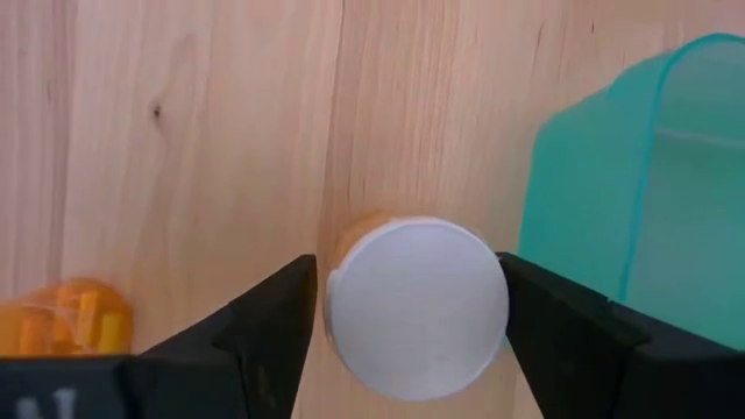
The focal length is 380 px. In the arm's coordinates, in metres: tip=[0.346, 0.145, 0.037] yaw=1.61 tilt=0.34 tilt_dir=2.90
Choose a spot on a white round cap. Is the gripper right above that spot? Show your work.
White round cap: pixel (418, 305)
Where the gripper would land: (408, 273)
Offset right in the picture ≈ -0.002 m
Offset up in the picture ≈ -0.003 m
Picture right, in the arm's axes = (cos(yaw), sin(yaw)) = (cos(1.61), sin(1.61)) = (-0.039, 0.999)
Picture up, in the arm's axes = (-sin(yaw), cos(yaw)) = (-0.999, -0.039)
Move = offset right × picture right + offset up × picture up = -0.002 × (-0.039, 0.999) + (-0.003) × (-0.999, -0.039) = (0.003, -0.002) m
Target = tip + move = (0.346, 0.145) + (0.003, -0.002) = (0.349, 0.143) m
Length of the move = √(0.003² + (-0.002)²) = 0.004 m
Lined up (within 0.02 m)? 0.004 < 0.02, so yes
